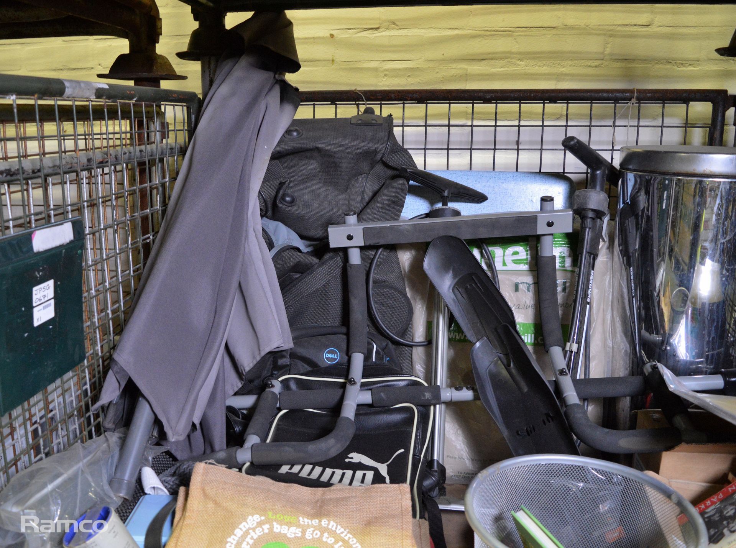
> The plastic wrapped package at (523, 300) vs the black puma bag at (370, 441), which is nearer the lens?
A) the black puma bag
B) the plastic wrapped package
A) the black puma bag
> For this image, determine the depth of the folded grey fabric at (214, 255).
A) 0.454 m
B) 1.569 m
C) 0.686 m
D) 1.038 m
B) 1.569 m
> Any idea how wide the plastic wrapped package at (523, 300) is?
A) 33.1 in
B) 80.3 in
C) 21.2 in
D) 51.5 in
C) 21.2 in
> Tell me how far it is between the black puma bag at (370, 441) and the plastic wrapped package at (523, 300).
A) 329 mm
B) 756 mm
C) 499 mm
C) 499 mm
